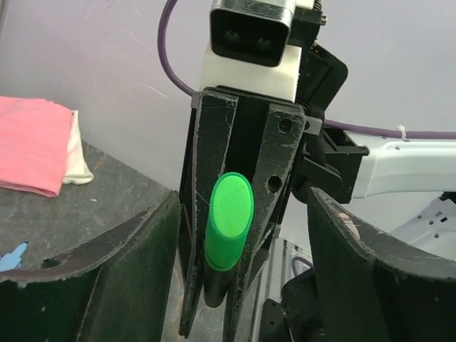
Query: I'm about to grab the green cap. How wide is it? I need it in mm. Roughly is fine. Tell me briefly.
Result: About 16 mm, judging by the image.
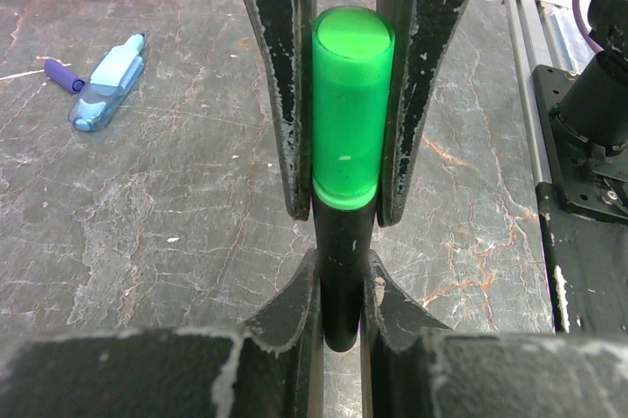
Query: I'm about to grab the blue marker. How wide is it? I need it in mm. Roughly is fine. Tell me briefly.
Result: About 27 mm, judging by the image.
